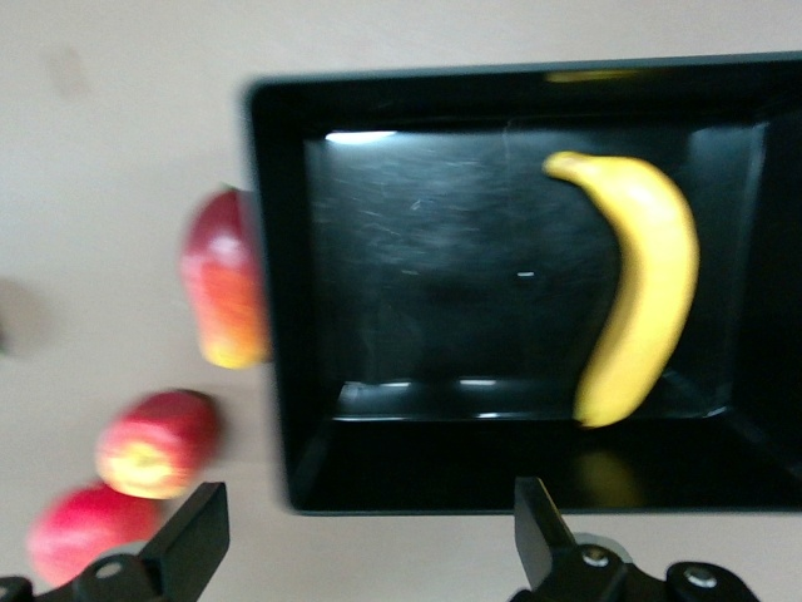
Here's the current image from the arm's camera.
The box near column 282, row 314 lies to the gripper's left.
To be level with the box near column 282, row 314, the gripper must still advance 12.6 cm.
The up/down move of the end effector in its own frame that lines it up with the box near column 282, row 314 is 4.7 cm up.
